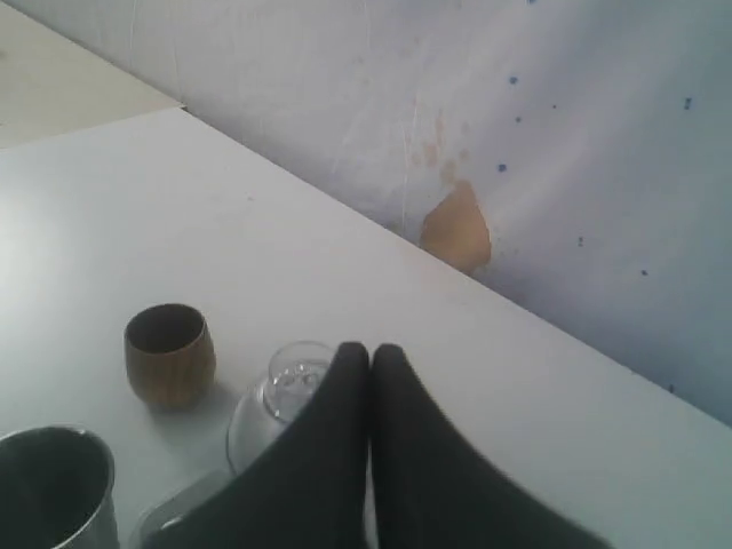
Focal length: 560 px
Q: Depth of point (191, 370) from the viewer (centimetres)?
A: 48.1 cm
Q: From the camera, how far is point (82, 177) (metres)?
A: 0.843 m
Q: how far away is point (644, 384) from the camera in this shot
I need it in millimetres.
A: 583 mm
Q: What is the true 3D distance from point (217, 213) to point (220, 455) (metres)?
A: 0.394 m
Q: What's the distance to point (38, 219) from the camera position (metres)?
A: 0.747 m
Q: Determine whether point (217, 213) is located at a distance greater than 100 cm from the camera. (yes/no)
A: no
